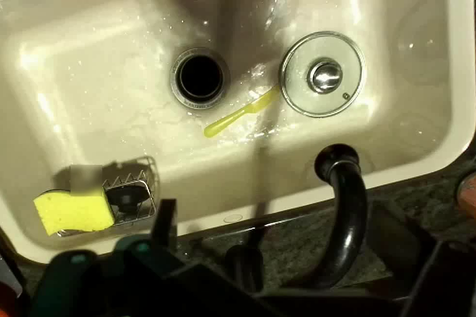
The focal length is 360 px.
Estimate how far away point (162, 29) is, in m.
0.64
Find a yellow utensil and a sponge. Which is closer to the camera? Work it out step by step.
Yellow utensil: pixel (242, 112), depth ≈ 68.8 cm
Sponge: pixel (74, 212), depth ≈ 59.0 cm
Compare the depths: 59.0 < 68.8
Closer: sponge
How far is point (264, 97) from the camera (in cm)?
67.6
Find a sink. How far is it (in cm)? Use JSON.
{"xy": [99, 102], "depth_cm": 68.9}
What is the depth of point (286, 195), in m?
0.56
